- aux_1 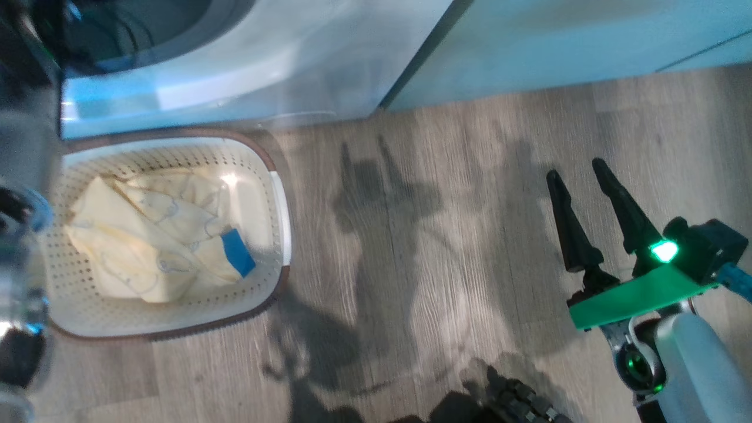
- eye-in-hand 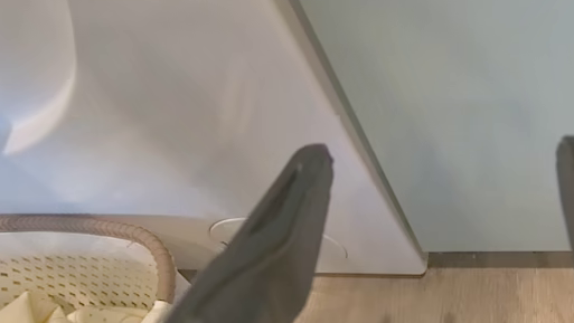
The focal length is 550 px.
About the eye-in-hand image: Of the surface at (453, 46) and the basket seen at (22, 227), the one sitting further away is the basket seen at (22, 227).
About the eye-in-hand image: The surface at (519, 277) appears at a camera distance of 46.5 cm.
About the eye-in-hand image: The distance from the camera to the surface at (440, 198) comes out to 34.8 cm.
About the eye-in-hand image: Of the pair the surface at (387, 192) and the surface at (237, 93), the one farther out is the surface at (387, 192).
